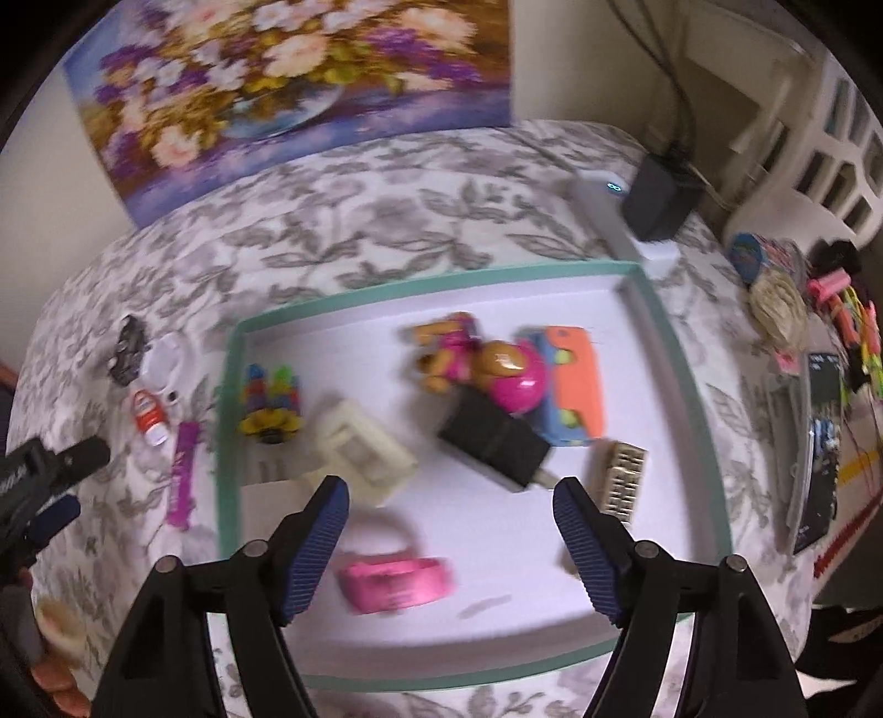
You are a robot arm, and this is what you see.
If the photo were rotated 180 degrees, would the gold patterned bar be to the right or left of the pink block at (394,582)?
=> left
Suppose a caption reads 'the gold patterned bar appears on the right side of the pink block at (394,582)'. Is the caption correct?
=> yes
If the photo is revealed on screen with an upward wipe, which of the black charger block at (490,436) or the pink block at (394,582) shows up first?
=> the pink block
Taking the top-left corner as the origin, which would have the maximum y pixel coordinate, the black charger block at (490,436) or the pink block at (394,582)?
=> the pink block
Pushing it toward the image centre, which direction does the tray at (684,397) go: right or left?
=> left
